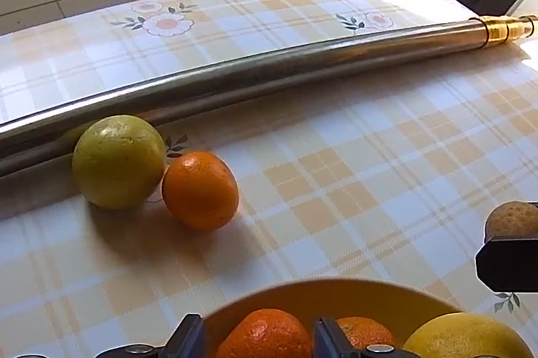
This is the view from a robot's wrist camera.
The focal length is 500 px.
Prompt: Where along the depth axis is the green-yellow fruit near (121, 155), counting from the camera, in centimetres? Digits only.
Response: 22.1

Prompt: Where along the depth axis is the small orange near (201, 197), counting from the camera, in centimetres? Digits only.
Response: 22.4

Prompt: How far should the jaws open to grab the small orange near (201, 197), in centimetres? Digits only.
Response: 3.3

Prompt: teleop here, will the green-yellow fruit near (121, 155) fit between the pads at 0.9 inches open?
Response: Nope.

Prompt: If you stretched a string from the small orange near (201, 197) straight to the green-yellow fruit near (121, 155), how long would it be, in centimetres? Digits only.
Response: 4.2

